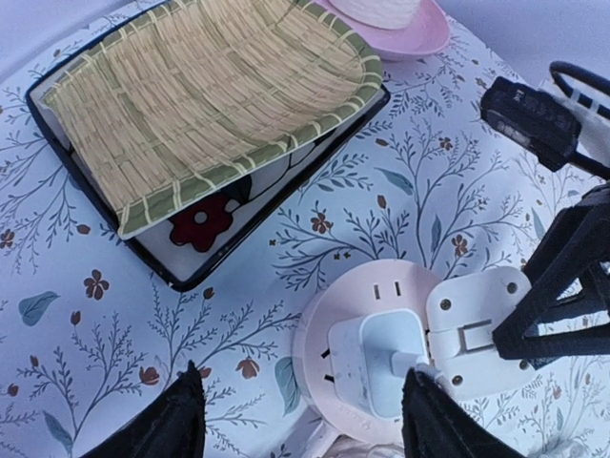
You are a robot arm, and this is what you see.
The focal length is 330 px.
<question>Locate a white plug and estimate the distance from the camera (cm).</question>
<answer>(376, 348), 13 centimetres</answer>
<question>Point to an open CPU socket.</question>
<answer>No open CPU socket in view</answer>
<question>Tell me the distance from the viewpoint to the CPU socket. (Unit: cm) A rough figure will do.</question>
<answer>Not found</answer>
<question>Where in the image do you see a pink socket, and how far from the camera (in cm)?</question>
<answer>(319, 315), 17 centimetres</answer>
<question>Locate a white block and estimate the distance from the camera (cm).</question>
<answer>(477, 329), 14 centimetres</answer>
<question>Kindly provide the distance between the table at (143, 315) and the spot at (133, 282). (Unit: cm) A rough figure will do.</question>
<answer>2</answer>
